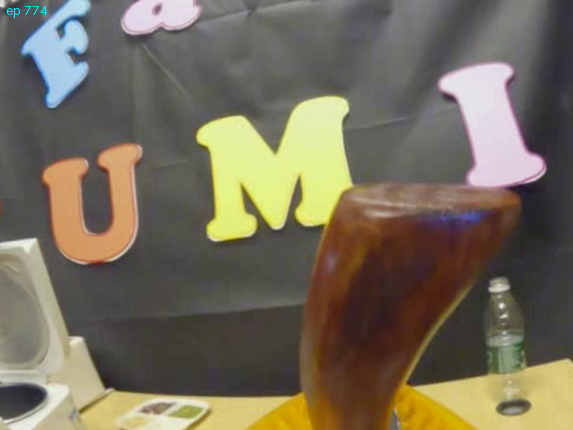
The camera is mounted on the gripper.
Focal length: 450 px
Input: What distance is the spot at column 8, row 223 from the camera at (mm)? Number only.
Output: 988
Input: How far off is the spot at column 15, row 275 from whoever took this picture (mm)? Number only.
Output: 548
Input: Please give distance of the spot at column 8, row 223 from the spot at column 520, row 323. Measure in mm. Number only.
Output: 1175
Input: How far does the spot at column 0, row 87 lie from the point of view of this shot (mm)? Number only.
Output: 1012
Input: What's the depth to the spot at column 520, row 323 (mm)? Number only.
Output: 590
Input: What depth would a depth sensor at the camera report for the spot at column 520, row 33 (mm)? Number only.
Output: 791
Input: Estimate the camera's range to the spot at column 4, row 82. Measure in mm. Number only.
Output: 1014
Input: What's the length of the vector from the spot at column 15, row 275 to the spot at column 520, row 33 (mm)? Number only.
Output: 1088
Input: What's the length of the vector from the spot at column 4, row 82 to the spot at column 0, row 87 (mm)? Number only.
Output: 21
